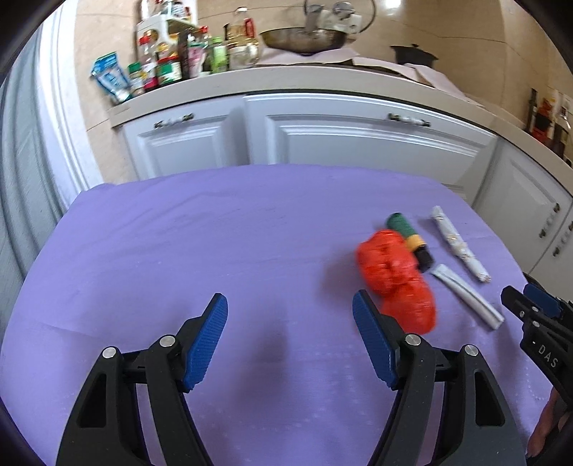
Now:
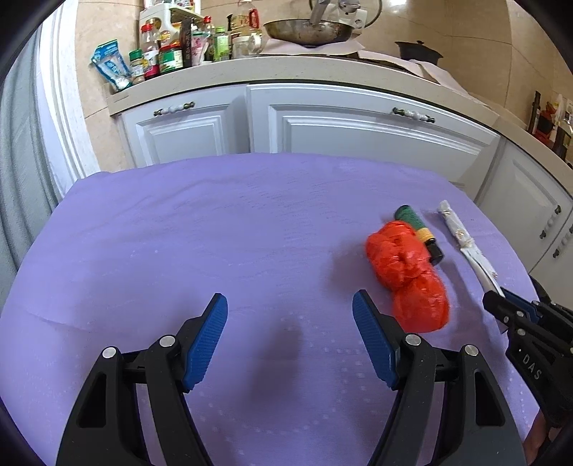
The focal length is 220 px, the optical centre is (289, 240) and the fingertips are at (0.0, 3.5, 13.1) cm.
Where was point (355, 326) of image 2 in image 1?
[351, 328]
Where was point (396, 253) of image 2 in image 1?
[382, 262]
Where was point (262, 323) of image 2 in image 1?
[257, 328]
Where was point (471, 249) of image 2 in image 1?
[463, 253]
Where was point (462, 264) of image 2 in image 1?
[455, 268]
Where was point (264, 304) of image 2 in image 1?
[258, 310]
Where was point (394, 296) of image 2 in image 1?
[383, 301]
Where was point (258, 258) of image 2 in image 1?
[253, 267]
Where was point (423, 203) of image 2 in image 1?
[416, 209]
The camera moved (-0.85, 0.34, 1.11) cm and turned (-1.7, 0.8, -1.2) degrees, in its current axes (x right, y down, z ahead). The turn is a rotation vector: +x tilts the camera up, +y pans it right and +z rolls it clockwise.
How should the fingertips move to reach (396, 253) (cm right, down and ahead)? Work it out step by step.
In image 1: (382, 262)
Lens distortion: too large to triangulate
Estimated depth ≈ 14.0 cm
Right of the camera ≈ 7.4 cm
Down from the camera ≈ 0.9 cm
Offset = (right, down, depth) − fingertips = (7.4, 0.9, 14.0) − (0.0, 3.5, 13.1) = (7.4, -2.6, 0.9) cm
Between the fingers? no
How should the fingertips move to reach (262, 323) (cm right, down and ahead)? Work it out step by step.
In image 1: (257, 328)
Lens distortion: small
Without the rotation = (257, 328) rotated by (1.7, -0.8, 1.2) degrees = (252, 320)
Parallax in x = 252 − 262 = -10 px
Pixels from centre = 252 − 289 = -37 px
Depth = (focal length × move right − pixels from centre × move ahead) ÷ parallax = (220 × (-0.85) − (-37) × 1.11) ÷ (-10) = (-187 − (-41.07)) ÷ (-10) = -145.93 ÷ (-10) = 14.6 cm
Right of the camera ≈ -1.9 cm
Down from the camera ≈ 5.8 cm
Offset = (right, down, depth) − fingertips = (-1.9, 5.8, 14.6) − (0.0, 3.5, 13.1) = (-1.9, 2.3, 1.5) cm
Between the fingers? no
